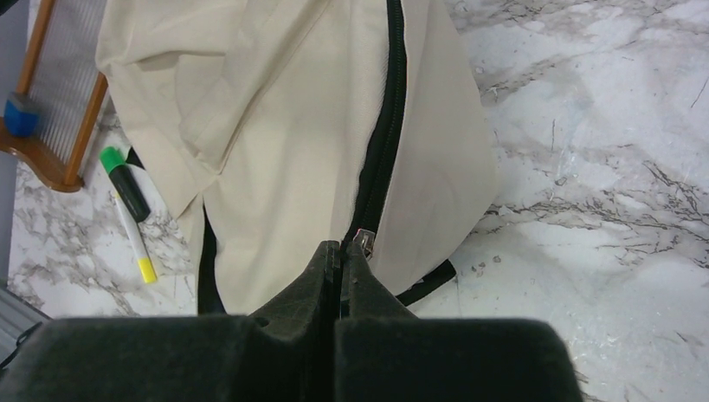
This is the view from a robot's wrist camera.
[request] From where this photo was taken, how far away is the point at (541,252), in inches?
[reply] 10.7 in.
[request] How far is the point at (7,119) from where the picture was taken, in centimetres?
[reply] 53.4 cm.
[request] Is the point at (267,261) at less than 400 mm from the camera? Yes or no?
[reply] Yes.
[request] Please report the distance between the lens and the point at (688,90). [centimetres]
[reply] 23.2 cm.
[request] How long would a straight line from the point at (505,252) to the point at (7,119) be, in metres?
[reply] 0.677 m.
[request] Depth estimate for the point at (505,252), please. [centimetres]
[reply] 28.1 cm.
